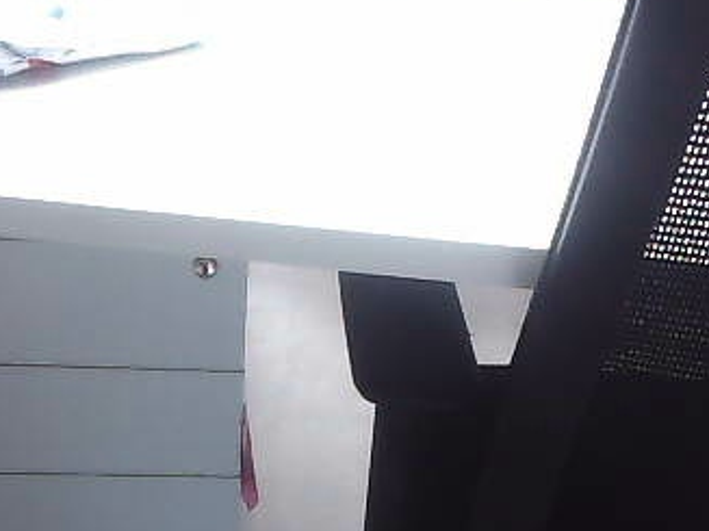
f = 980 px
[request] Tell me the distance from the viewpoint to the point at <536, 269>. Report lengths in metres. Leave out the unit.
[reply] 0.503
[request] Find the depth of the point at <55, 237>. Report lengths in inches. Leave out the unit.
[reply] 19.9
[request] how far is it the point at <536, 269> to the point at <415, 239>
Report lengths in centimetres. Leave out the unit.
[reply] 6.4
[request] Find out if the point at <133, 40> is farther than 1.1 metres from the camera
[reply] Nope
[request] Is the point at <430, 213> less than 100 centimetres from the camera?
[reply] Yep
